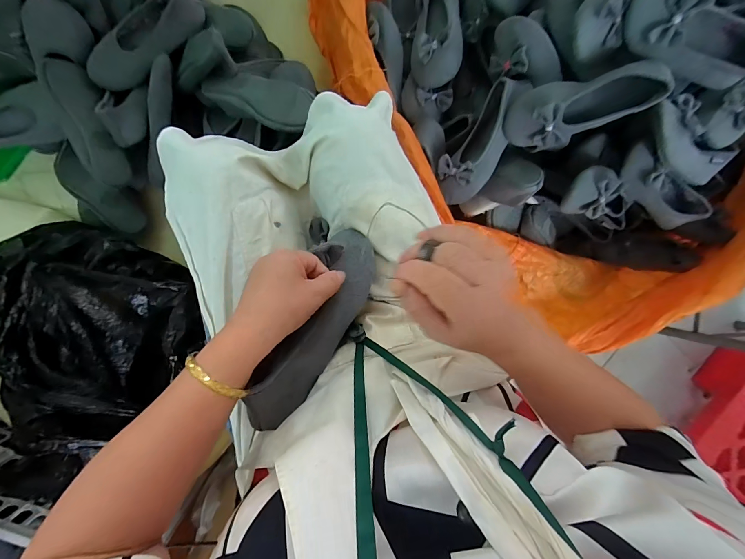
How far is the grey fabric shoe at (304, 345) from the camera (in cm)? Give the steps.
Edges: (358, 231), (263, 431)
True size parallel to the image plane: about 24.1 cm
Apparent size = sqrt((358 - 263)^2 + (431 - 231)^2) = 221 px
Focal length: about 330 px
Distance from the camera = focal length * true size / apparent size = 330 * 24.1 / 221 = 36.0 cm
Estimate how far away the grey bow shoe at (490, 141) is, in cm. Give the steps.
Edges: (529, 83), (445, 199)
True size parallel to the image plane: about 26.5 cm
Apparent size = sqrt((529 - 445)^2 + (199 - 83)^2) = 143 px
Distance from the camera = focal length * true size / apparent size = 330 * 26.5 / 143 = 61.2 cm
